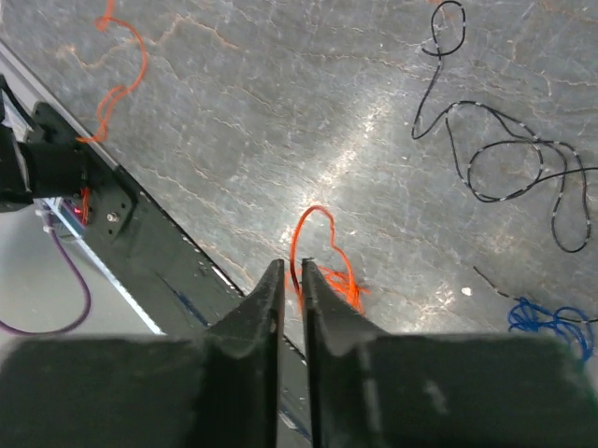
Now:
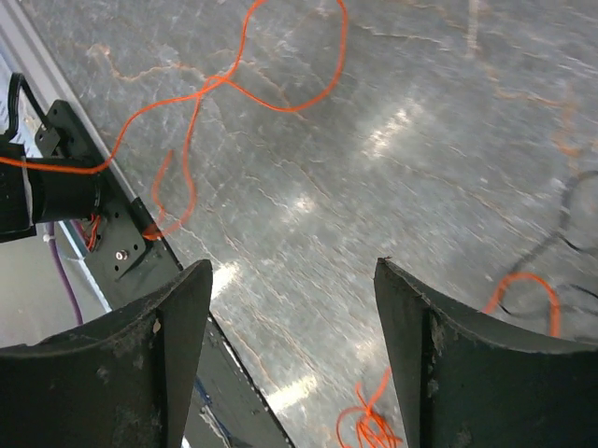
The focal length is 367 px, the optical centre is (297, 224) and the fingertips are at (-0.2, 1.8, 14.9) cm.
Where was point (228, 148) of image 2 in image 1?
[183, 93]
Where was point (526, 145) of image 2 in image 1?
[404, 6]
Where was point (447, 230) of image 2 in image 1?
[365, 96]
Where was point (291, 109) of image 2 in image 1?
[226, 43]
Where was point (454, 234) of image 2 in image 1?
[371, 97]
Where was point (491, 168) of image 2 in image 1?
[385, 33]
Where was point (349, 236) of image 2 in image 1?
[292, 130]
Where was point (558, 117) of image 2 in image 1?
out of view
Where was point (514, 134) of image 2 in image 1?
[394, 1]
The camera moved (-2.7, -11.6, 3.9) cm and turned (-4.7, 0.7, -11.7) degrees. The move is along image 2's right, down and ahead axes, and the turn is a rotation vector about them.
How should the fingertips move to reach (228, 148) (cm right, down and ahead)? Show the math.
Same point in image 1: (183, 93)
Lens distortion: small
Corrected for the turn = (183, 93) rotated by (4.7, -0.7, 11.7) degrees = (207, 36)
Shift in y = 36 - 148 = -112 px
Pixels from centre = 36 - 224 = -188 px
Depth = (focal length × move down - pixels from centre × move ahead) / shift = (367 × (-11.6) - (-188) × 3.9) / (-112) = (-4257.2 - (-733.2)) / (-112) = -3524 / (-112) = 31.5 cm
Right of the camera = (x - centre x) × depth / focal length = (228 - 297) × 31.5 / 367 = -5.9 cm
Down from the camera = (y - centre y) × depth / focal length = (148 - 224) × 31.5 / 367 = -6.5 cm
From the fingertips = (right, down, depth) - fingertips = (-5.9, -6.5, 31.5) - (-0.2, 1.8, 14.9) = (-5.7, -8.3, 16.6) cm
Between the fingers? no
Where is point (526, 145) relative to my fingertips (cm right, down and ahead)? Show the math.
Same point in image 1: (404, 6)
Lens distortion: small
Corrected for the turn = (404, 6) rotated by (4.7, -0.7, 11.7) degrees = (452, -8)
Shift in y = -8 - 145 = -153 px
Pixels from centre = -8 - 224 = -232 px
Depth = (focal length × move down - pixels from centre × move ahead) / shift = (367 × (-11.6) - (-232) × 3.9) / (-153) = (-4257.2 - (-904.8)) / (-153) = -3352.4 / (-153) = 21.9 cm
Right of the camera ≈ 13.8 cm
Down from the camera ≈ -4.8 cm
From the fingertips = (right, down, depth) - fingertips = (13.8, -4.8, 21.9) - (-0.2, 1.8, 14.9) = (14.0, -6.6, 7.0) cm
Between the fingers? no
